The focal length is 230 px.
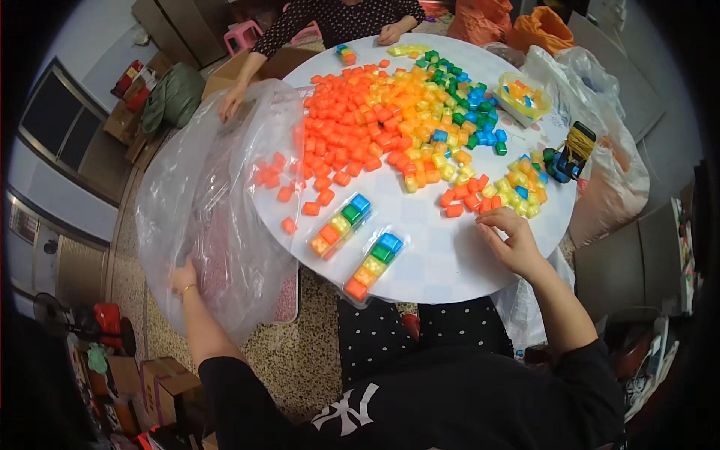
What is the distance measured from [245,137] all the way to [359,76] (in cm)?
32.5

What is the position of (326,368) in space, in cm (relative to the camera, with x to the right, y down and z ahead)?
(-13.8, 64.1, 83.4)

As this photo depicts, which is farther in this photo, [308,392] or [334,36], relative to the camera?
[308,392]

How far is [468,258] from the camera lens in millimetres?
341

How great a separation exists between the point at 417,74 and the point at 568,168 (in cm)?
40.3

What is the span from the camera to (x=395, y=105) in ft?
1.360

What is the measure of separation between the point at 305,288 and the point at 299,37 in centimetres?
240.8

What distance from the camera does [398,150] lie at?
416mm

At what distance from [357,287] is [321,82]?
1.711 feet

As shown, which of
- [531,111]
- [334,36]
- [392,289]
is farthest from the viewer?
[334,36]

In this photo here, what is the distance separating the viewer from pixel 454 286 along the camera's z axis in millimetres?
331

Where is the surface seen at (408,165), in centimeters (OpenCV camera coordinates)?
(8.7, -9.4, 38.7)

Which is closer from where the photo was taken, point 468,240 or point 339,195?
point 468,240

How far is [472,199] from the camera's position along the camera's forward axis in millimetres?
365

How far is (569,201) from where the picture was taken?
343 mm

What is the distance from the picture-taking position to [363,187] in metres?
0.412

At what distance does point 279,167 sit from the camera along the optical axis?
44.3cm

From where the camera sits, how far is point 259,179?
438 millimetres

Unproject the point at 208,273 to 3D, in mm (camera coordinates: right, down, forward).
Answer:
(-397, 143, 503)

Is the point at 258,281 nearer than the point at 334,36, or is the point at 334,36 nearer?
the point at 258,281

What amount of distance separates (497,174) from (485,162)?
36 millimetres

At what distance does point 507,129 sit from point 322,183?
1.421 feet

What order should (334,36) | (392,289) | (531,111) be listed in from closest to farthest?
(392,289) → (531,111) → (334,36)
